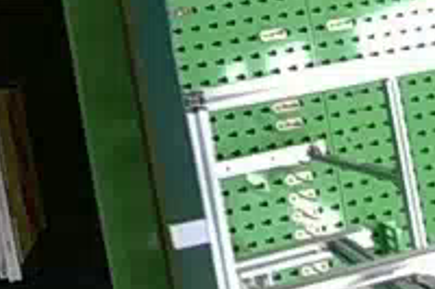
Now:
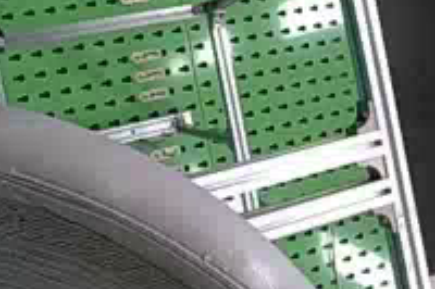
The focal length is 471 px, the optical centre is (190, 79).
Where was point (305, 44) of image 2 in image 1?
[428, 77]
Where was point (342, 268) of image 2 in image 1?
out of view
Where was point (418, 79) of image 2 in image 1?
out of view
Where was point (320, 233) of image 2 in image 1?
out of view
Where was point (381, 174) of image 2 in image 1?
out of view
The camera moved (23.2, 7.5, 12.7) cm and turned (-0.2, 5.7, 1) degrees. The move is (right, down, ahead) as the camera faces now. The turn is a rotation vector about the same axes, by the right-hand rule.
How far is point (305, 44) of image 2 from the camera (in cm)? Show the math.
In image 1: (428, 77)
Lens distortion: small
Without the rotation = (428, 77) rotated by (0.2, -5.7, -1) degrees = (372, 72)
Shift in x = 372 − 305 = 67 px
Pixels from centre = 372 − 190 = 182 px
Depth = (focal length × move right − pixels from centre × move ahead) ÷ shift = (471 × 23.2 − 182 × 12.7) ÷ 67 = (10927.2 − 2311.4) ÷ 67 = 8615.8 ÷ 67 = 128.6 cm
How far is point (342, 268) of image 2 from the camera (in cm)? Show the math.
In image 1: out of view, so can't triangulate
Depth by eye ≈ 127.1 cm
